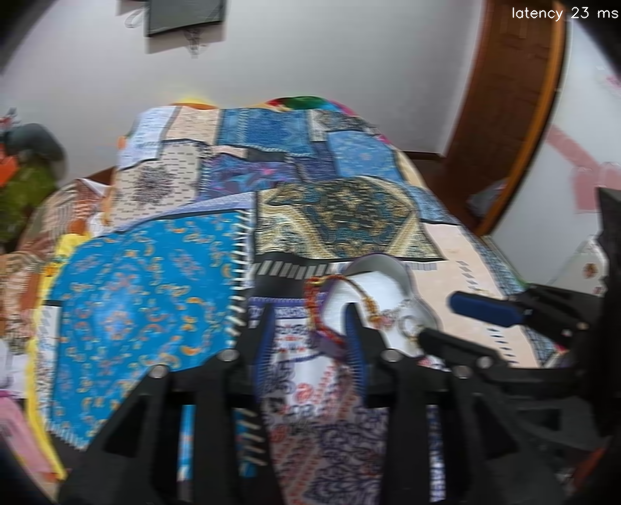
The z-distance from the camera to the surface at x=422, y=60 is 118.9 centimeters.
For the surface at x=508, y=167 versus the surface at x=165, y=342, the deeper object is the surface at x=508, y=167.
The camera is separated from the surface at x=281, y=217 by 23.3 centimeters.
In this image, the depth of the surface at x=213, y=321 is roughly 17.7 centimeters.
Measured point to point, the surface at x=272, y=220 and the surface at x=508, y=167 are 191.5 centimeters apart.
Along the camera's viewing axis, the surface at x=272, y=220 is 23.3 centimeters out.
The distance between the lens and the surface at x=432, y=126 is 171.2 centimeters.
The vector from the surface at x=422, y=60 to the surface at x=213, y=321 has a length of 198.6 centimeters.
